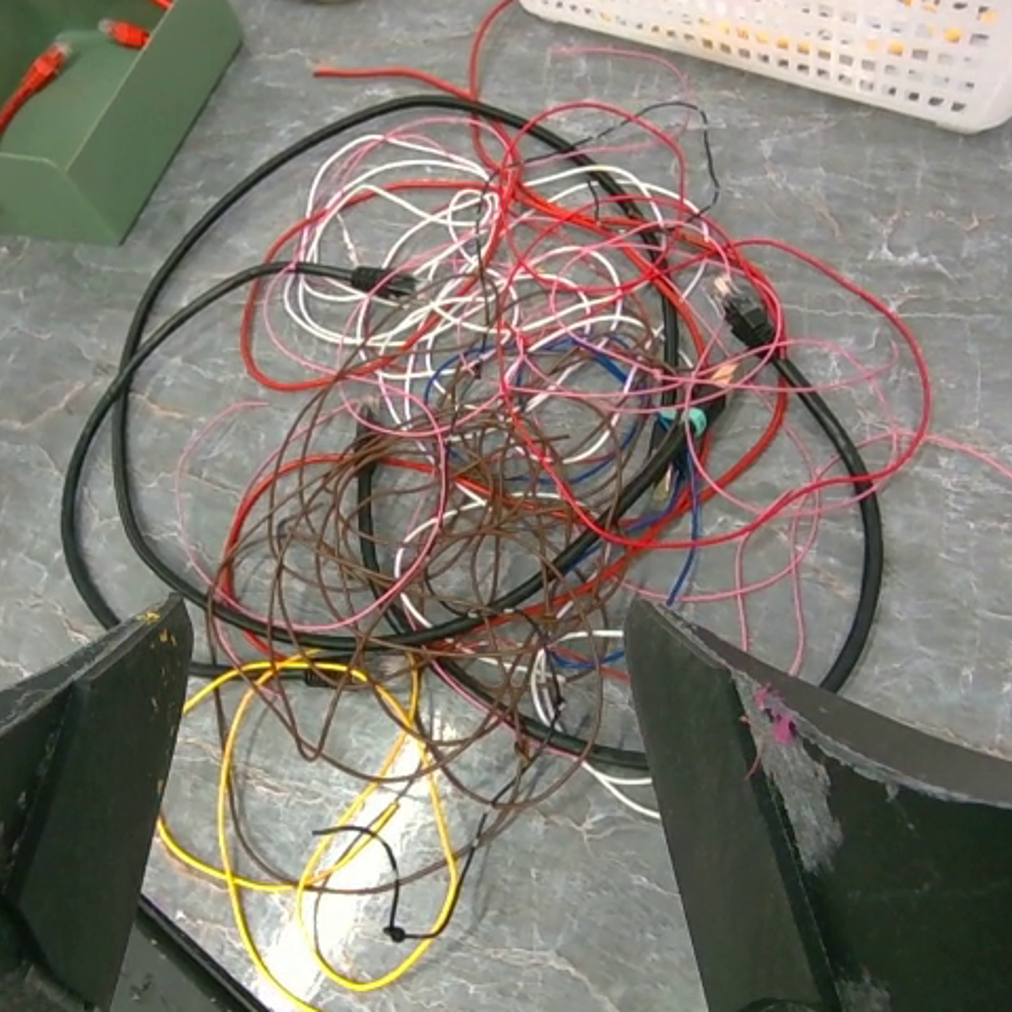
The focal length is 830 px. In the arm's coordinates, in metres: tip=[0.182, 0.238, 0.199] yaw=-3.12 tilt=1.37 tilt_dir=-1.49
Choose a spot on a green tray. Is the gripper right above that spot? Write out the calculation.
Green tray: at (81, 157)
Where the gripper would land: (545, 790)
Error right in the image ≈ -0.224 m
Error up in the image ≈ 0.340 m
Image right, in the arm's axes = (cos(yaw), sin(yaw)) = (cos(-3.12), sin(-3.12)) = (-1.000, -0.022)
Image up, in the arm's axes = (-sin(yaw), cos(yaw)) = (0.022, -1.000)
Move = error right * image right + error up * image up = -0.224 * (-1.000, -0.022) + 0.340 * (0.022, -1.000) = (0.231, -0.335) m
New position = tip + move = (0.182, 0.238) + (0.231, -0.335) = (0.413, -0.097) m
Distance to move = sqrt(0.231^2 + (-0.335)^2) = 0.407 m
Lined up (within 0.02 m)? 0.407 >= 0.02, so no
